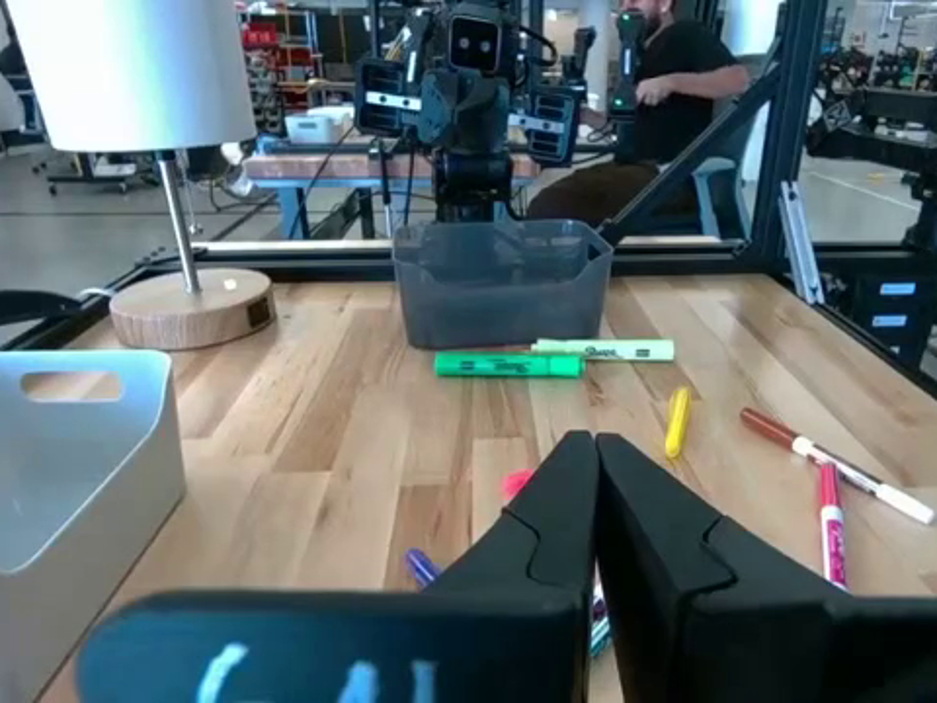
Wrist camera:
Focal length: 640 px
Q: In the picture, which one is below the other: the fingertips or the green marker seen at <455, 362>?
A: the fingertips
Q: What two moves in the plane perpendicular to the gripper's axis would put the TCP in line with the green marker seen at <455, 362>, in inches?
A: left 3.3 in; down 4.9 in
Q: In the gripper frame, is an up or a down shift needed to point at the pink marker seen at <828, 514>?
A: down
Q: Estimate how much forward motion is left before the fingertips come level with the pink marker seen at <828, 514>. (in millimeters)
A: approx. 201 mm
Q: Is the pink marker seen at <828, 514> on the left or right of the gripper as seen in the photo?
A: right
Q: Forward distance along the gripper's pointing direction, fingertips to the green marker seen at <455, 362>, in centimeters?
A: approx. 38.8 cm
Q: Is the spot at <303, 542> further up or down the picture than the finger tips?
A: down
